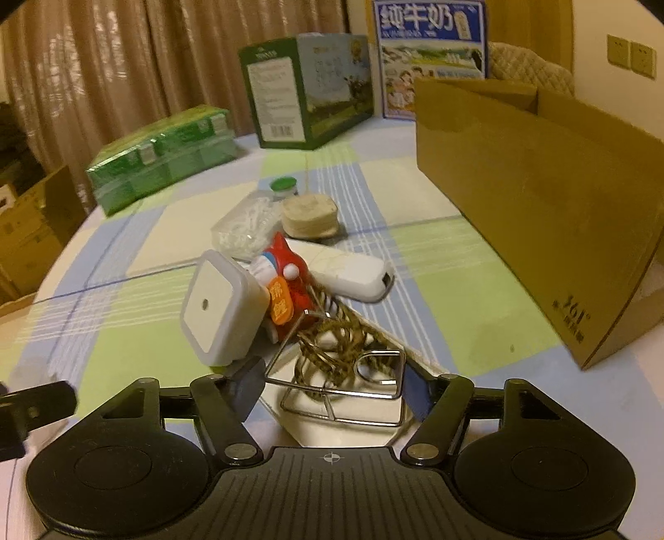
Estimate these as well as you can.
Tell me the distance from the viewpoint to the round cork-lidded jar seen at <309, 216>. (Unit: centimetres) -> 26.5
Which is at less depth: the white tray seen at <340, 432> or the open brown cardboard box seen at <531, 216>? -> white tray
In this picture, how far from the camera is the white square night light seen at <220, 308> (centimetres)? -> 18.1
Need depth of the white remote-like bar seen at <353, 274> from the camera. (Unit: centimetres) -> 23.0
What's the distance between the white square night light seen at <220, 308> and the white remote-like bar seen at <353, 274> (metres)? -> 0.100
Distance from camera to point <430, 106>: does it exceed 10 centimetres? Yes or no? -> yes
